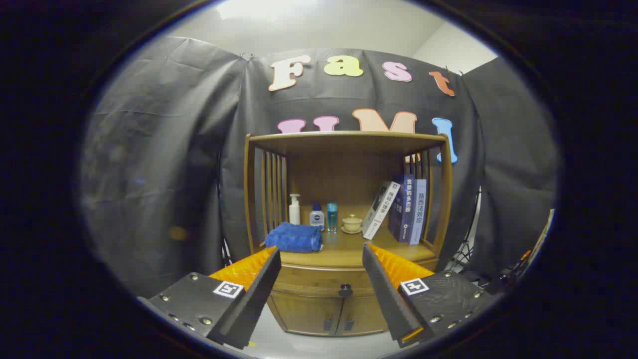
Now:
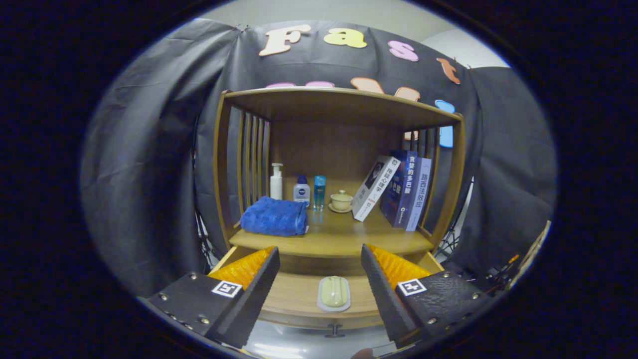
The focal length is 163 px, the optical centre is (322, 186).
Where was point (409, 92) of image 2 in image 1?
[407, 116]
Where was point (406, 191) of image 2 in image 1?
[407, 210]
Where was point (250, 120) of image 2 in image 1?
[270, 158]
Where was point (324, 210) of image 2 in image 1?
[337, 232]
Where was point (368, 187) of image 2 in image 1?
[374, 210]
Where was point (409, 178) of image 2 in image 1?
[408, 198]
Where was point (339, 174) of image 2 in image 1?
[349, 200]
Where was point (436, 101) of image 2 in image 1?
[433, 120]
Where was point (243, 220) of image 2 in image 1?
[267, 240]
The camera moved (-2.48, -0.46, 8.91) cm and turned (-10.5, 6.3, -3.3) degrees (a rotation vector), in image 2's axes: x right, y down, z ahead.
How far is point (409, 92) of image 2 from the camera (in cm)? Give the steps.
In image 1: (407, 116)
Lens distortion: too large to triangulate
Estimated depth ≈ 59.5 cm
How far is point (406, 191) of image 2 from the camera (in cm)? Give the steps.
In image 1: (407, 210)
Lens distortion: too large to triangulate
Estimated depth ≈ 43.2 cm
